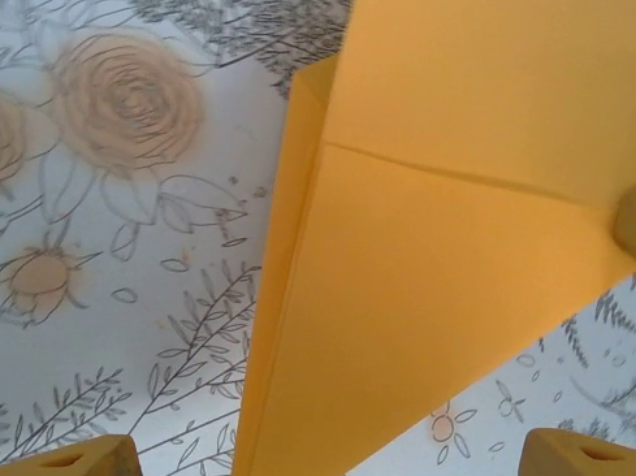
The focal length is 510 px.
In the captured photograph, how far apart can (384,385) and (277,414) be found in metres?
0.024

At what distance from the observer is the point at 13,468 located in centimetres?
7.5

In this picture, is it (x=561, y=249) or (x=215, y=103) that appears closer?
(x=561, y=249)

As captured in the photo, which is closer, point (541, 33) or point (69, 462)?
point (69, 462)

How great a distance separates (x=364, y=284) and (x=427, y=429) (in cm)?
8.6

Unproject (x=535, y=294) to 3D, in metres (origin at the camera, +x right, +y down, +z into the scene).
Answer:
(0.052, 0.014, 0.122)

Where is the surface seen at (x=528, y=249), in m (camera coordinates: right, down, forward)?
(0.051, 0.003, 0.124)

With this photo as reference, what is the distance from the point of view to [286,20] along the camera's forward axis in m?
0.172

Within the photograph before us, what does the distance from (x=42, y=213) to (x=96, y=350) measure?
0.124 ft

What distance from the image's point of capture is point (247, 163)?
6.25 inches

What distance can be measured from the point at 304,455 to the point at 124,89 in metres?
0.109

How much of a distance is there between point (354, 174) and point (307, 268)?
0.026 meters

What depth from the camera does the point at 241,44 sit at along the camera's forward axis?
0.163 metres

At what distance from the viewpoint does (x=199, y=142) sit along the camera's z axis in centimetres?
15.3

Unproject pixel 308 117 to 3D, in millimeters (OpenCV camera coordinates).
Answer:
(-3, -36, 158)

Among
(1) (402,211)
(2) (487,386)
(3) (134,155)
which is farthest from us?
(2) (487,386)

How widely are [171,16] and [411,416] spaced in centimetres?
13.0

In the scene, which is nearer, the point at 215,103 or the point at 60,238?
the point at 60,238

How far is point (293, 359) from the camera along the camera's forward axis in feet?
0.359

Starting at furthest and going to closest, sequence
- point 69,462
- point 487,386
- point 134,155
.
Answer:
point 487,386 → point 134,155 → point 69,462

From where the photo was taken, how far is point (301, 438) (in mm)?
108

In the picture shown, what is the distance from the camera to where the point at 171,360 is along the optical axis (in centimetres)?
14.0

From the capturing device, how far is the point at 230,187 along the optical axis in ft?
0.509
